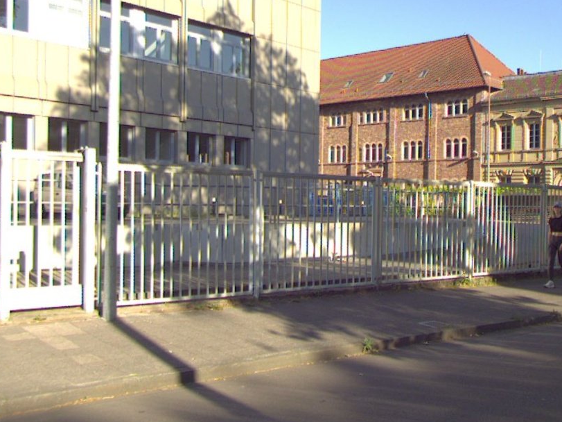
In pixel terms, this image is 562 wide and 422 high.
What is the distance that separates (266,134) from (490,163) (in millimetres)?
27456

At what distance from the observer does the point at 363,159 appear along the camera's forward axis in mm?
66871

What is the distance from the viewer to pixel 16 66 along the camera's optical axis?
90.5 ft

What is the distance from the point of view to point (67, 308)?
28.7ft

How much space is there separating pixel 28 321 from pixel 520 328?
6361 mm

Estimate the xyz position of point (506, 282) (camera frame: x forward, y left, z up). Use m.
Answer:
(13.37, -4.43, -1.35)

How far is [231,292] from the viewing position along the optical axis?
33.0 ft

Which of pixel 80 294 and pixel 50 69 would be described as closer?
pixel 80 294

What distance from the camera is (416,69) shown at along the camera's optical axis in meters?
64.9

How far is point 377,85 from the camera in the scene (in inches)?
2614

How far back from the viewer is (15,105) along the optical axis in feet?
90.2

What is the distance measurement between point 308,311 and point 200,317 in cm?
152

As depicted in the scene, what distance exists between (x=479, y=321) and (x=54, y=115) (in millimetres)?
23739

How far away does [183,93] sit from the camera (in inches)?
1302

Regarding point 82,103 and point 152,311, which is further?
point 82,103

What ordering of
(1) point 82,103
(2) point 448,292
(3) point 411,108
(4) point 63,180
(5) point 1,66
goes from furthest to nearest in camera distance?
(3) point 411,108, (1) point 82,103, (5) point 1,66, (2) point 448,292, (4) point 63,180

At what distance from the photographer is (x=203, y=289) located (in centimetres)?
1050

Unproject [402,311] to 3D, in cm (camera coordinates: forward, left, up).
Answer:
(975, -174, -138)

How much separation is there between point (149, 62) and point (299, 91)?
9.91 metres

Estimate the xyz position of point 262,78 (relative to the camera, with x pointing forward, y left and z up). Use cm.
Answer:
(3684, 96, 685)

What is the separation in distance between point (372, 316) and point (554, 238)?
5.95 meters

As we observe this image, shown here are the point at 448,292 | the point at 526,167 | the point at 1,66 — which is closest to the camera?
the point at 448,292

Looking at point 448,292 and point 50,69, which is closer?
point 448,292
